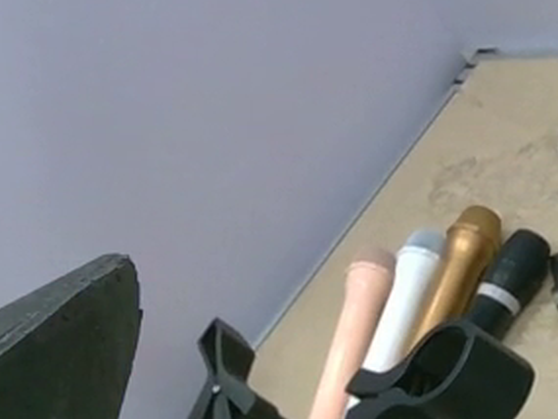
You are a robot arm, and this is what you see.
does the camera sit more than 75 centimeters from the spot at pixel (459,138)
Yes
